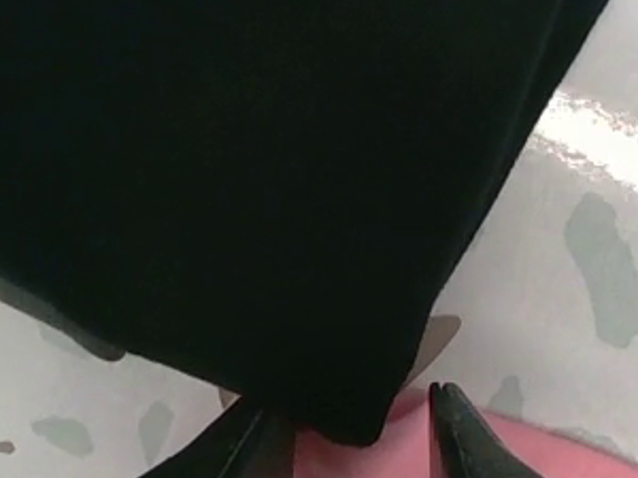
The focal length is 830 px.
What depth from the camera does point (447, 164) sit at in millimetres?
123

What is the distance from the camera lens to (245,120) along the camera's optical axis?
12.6 cm

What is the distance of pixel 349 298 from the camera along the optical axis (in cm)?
13.1

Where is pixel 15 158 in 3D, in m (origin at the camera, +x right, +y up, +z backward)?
(-0.046, 0.012, -0.133)

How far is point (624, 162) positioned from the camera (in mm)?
157

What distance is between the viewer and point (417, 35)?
0.12 metres

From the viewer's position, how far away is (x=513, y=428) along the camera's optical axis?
0.553 ft

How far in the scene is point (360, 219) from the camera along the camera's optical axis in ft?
0.42

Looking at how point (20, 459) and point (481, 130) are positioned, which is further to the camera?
point (20, 459)

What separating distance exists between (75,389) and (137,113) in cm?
7.7

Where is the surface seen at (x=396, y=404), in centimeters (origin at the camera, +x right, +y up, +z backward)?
(1.6, -3.4, -17.1)

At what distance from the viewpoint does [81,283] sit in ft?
0.45

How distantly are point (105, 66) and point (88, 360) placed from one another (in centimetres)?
7.4

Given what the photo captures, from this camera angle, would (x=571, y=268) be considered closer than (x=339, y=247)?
No

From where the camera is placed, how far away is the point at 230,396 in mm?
175

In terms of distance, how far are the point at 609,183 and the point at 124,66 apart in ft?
0.30

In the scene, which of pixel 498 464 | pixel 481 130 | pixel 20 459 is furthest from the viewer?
pixel 20 459

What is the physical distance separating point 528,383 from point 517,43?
0.08 metres

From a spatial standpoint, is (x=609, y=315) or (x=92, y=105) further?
(x=609, y=315)

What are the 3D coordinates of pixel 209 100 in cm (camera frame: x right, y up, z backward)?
(-1.6, 2.0, -12.6)

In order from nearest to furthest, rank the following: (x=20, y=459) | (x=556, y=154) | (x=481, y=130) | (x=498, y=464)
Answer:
1. (x=498, y=464)
2. (x=481, y=130)
3. (x=556, y=154)
4. (x=20, y=459)

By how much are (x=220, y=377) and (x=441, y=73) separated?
6.1cm
